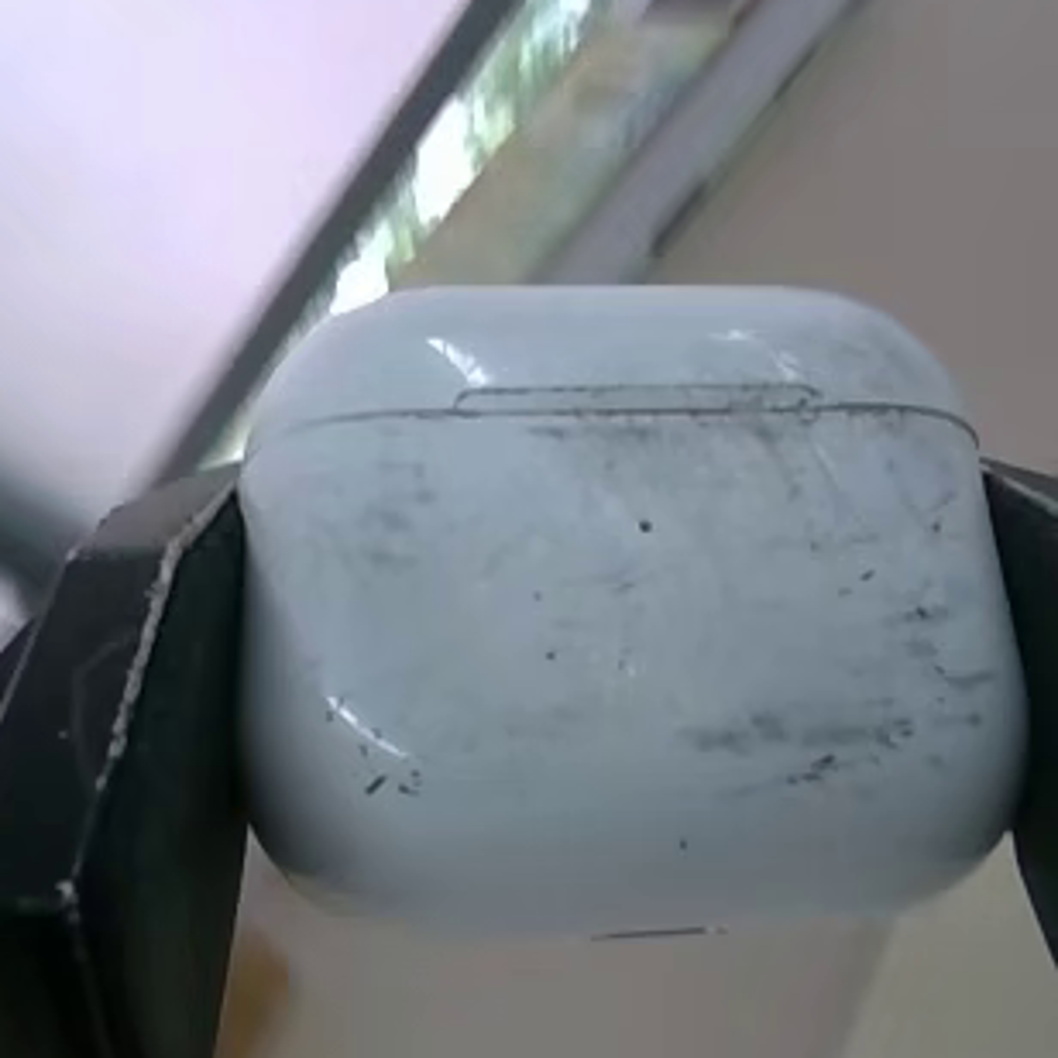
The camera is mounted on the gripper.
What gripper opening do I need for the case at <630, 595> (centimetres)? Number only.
4.8

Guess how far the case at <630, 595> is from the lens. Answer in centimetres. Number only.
8.2

